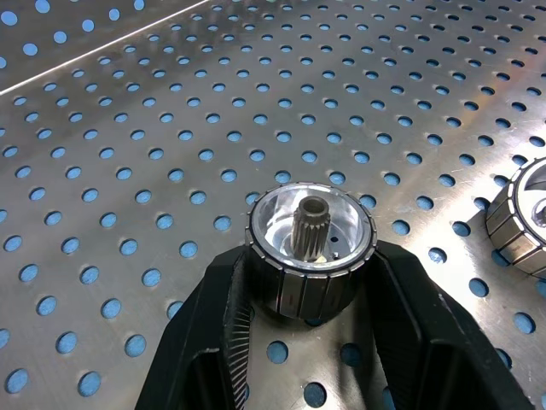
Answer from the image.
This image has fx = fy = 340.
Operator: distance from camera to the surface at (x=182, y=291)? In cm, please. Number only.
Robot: 10.6
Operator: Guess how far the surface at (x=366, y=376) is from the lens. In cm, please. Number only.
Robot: 9.0
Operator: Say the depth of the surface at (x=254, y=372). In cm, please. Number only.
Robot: 9.1
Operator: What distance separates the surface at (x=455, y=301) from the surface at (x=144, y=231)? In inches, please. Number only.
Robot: 3.9
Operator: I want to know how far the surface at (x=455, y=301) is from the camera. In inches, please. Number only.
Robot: 2.8
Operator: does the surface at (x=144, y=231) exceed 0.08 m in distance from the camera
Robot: yes
